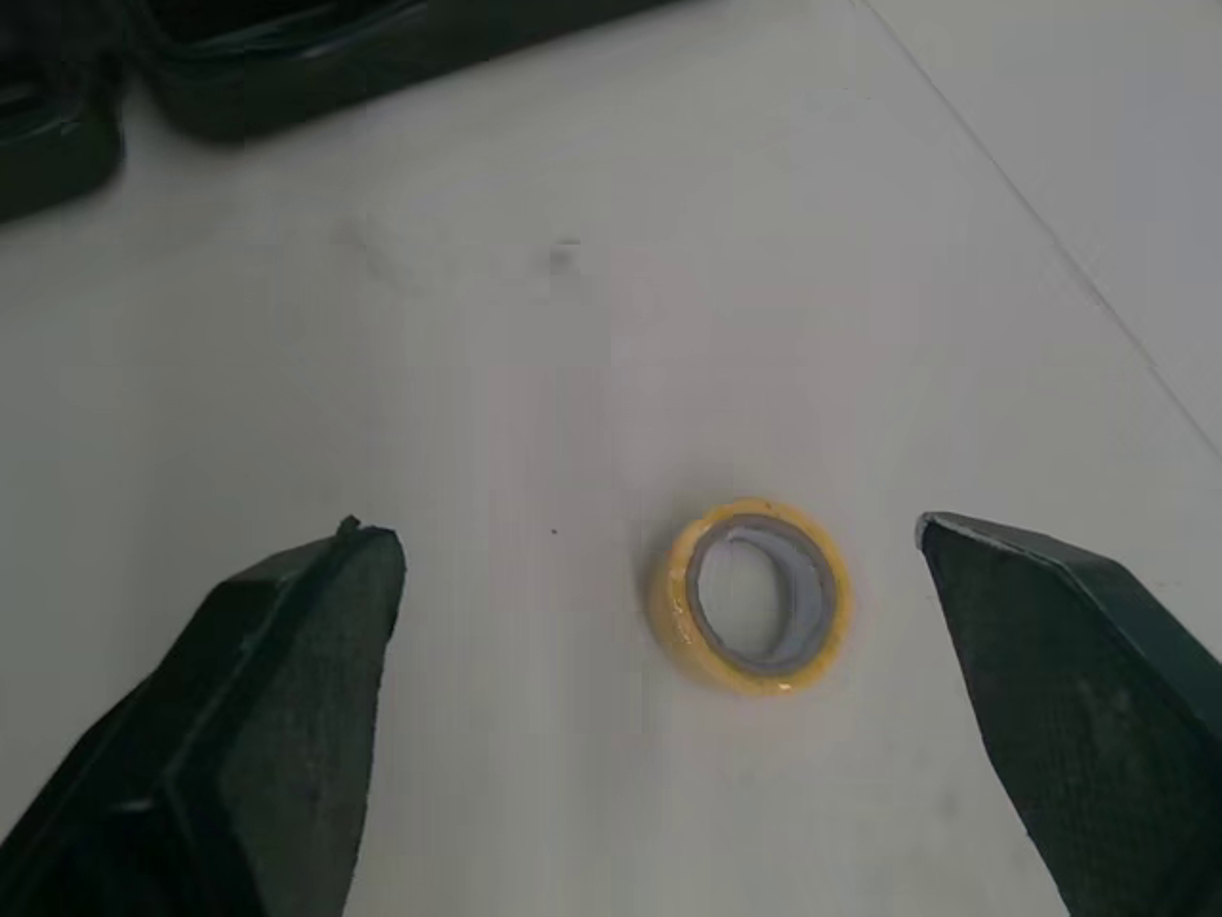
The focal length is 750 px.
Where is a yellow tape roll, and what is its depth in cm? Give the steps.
Pixel: (778, 530)
Edge pixels: (659, 567), (847, 625)
Size in the image = √((847 - 659)² + (625 - 567)²) = 197 px
Real size ≈ 4.6 cm
Depth = focal length × real size / size in the image = 750 × 4.6 / 197 = 17.5 cm
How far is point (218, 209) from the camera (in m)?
0.188
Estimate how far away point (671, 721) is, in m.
0.180
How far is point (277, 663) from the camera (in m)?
0.063
